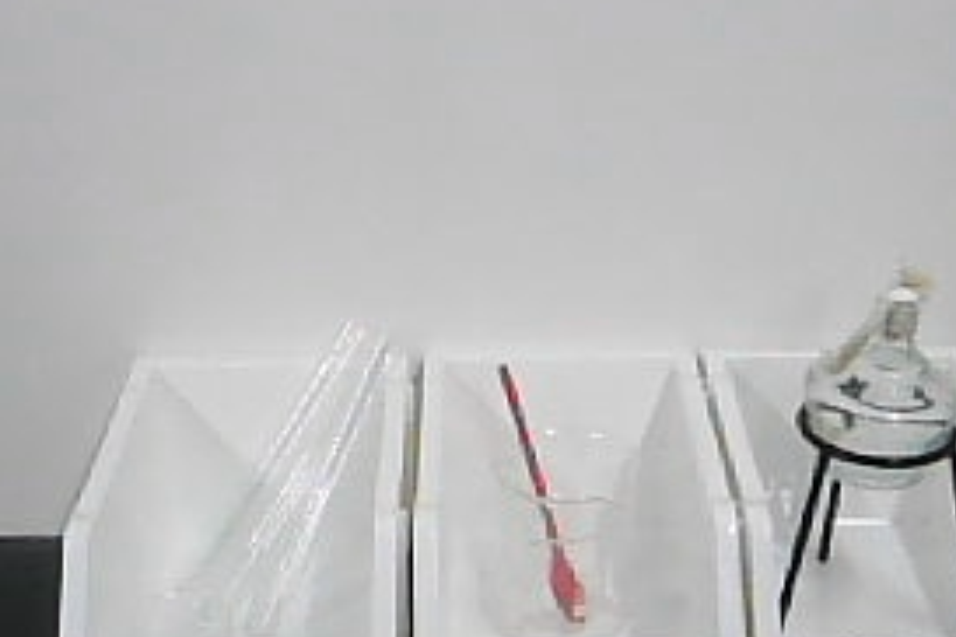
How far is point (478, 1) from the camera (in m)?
0.90
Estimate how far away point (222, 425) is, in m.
0.97
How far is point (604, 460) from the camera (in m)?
0.98
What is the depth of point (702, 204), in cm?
94.9
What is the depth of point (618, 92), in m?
0.92
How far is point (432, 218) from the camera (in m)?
0.94
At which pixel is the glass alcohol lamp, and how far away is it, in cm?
(870, 432), 86.1 cm
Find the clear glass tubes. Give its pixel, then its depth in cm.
(302, 484), 96.6 cm
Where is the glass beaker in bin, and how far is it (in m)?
(558, 551), 0.923 m
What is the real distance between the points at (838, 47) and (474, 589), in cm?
35.5
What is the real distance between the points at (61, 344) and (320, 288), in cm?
14.8
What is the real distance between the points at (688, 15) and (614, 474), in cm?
25.9
